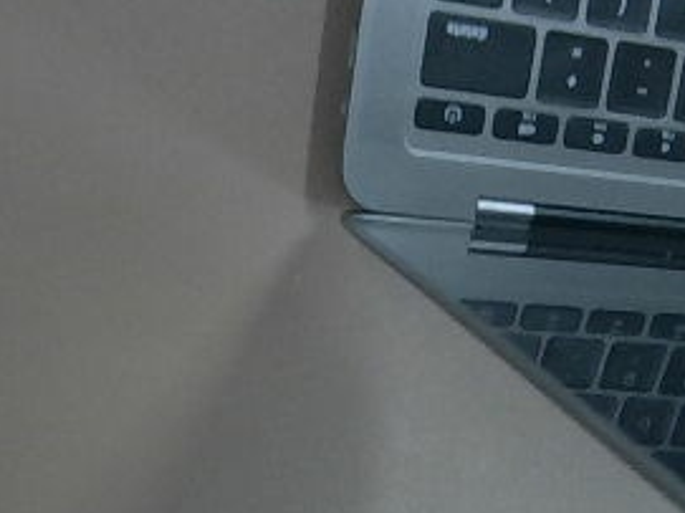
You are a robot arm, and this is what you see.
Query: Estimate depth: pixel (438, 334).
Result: Pixel (438, 334) lies at roughly 0.277 metres from the camera.
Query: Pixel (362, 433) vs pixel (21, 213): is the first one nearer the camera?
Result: no
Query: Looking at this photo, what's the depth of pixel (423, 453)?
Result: Relative to the camera, pixel (423, 453) sits at a depth of 0.281 metres.
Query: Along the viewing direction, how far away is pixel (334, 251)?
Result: From the lens, pixel (334, 251) is about 0.264 metres away.
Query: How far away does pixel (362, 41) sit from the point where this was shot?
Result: Judging by eye, pixel (362, 41) is 0.249 metres from the camera.
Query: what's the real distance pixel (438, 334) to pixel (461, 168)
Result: The distance of pixel (438, 334) from pixel (461, 168) is about 0.041 metres.
